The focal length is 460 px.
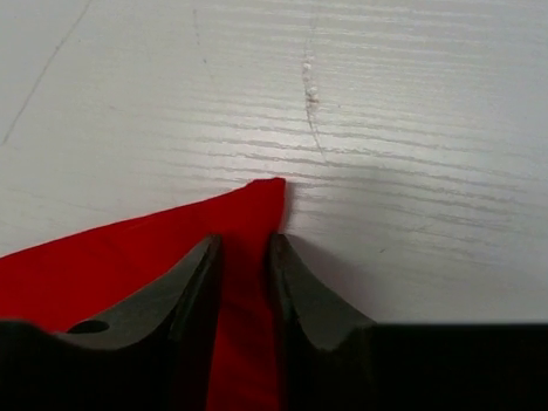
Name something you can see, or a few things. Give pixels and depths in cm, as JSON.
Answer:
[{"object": "red sleeve cloth", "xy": [247, 211], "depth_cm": 15.4}]

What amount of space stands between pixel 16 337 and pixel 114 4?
0.512 ft

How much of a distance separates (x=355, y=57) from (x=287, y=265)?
7.5 cm

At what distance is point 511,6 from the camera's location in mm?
142

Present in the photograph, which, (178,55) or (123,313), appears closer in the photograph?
(123,313)

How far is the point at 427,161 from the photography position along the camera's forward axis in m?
0.147

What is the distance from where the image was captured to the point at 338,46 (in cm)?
15.1

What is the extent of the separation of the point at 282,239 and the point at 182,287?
4.8 centimetres

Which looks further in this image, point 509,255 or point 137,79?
point 137,79

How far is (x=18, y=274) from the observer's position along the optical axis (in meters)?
0.166

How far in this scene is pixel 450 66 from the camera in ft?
0.477

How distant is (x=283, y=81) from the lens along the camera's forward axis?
0.154 meters

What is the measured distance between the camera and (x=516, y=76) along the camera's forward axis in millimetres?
142

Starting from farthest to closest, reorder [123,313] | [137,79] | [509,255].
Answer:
[137,79] → [509,255] → [123,313]

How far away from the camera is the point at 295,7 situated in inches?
6.03

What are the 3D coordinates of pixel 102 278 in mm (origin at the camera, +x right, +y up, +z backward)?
(-60, -25, -160)

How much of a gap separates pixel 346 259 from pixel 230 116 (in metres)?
0.062

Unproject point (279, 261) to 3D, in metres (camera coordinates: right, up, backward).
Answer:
(0.001, -0.015, -0.125)
